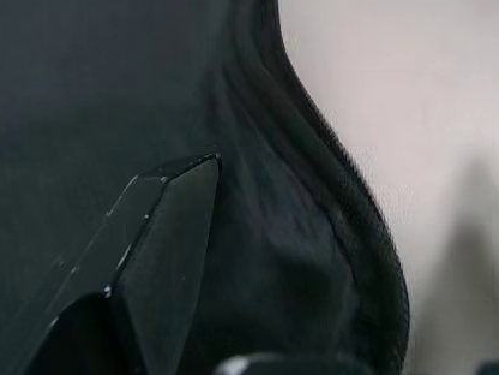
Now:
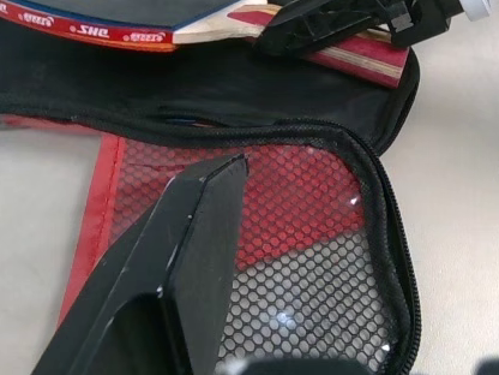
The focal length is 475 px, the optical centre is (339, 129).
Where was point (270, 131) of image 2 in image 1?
moved
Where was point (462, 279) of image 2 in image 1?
out of view
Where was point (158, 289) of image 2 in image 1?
on the gripper
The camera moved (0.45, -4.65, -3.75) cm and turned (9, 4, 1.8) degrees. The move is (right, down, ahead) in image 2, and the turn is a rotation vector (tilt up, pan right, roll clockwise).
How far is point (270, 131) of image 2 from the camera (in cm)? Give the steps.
In image 1: it moved, so can't triangulate
Depth by eye: about 20.7 cm
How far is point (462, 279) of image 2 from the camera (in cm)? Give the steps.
In image 1: out of view, so can't triangulate
Depth by eye: about 18.9 cm
